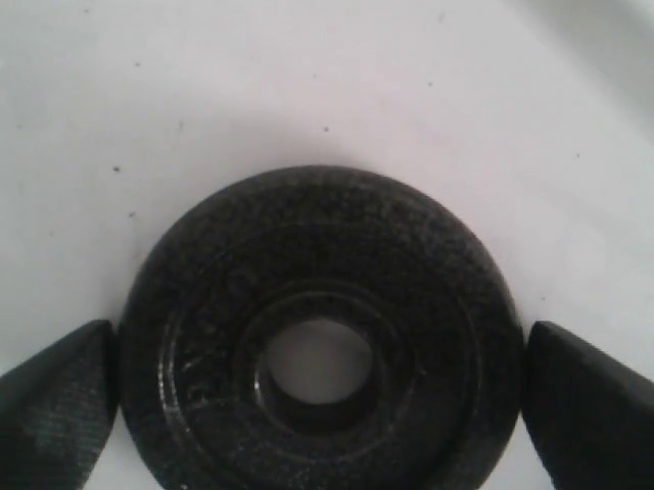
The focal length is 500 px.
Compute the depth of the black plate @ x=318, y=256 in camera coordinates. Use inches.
4 in

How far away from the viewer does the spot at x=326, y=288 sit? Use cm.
10 cm

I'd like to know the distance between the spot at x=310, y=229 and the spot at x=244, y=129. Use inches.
1 in

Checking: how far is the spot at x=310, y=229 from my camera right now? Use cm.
10 cm

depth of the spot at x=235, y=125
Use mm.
105 mm

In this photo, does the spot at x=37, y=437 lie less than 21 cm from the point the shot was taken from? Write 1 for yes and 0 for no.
1

